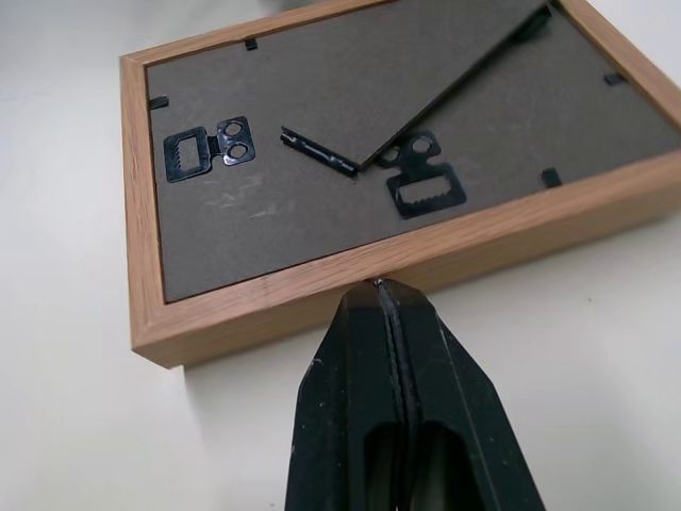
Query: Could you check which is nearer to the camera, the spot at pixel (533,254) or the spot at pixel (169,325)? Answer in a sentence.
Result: The spot at pixel (169,325) is nearer.
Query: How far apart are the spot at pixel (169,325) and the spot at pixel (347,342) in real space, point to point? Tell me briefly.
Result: Just about 2.1in.
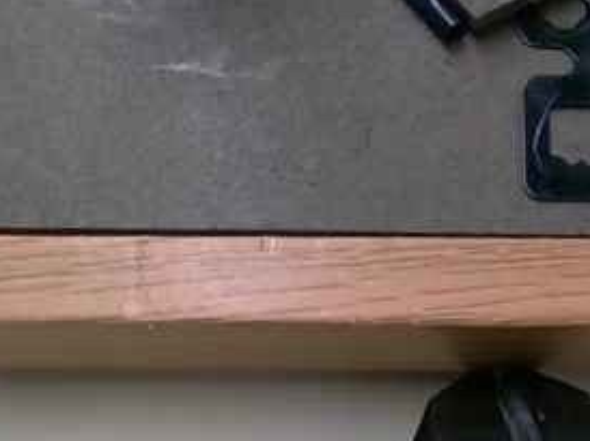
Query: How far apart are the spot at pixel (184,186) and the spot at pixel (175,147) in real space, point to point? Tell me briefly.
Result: Just about 0.2in.
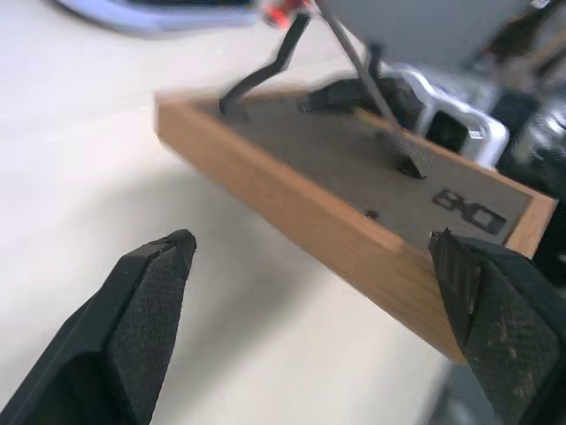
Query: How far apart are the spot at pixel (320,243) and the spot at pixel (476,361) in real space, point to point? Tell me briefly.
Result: Just about 2.4in.
